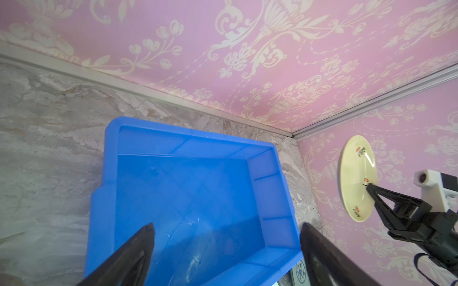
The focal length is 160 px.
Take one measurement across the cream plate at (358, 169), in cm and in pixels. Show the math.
Actual size ~ 15.0 cm
Edge pixels: (353, 219), (362, 136)
Apparent size = sqrt((362 - 353)**2 + (219 - 136)**2) = 83 px
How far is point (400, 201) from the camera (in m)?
0.316
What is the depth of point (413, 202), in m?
0.297
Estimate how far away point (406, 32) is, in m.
0.352
